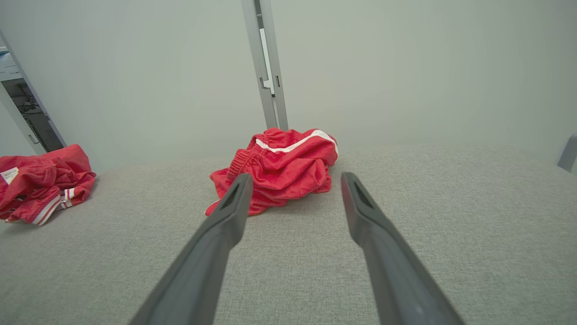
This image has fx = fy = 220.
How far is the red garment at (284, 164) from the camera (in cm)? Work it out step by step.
True size ≈ 19.5 cm
Opposite edges: (215, 187), (337, 147)
Apparent size = √((337 - 215)² + (187 - 147)²) = 128 px
Distance from the camera = focal length · true size / apparent size = 220 · 19.5 / 128 = 33.5 cm
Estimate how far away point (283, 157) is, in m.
0.338
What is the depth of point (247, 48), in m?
0.696
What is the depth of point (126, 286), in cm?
25.0
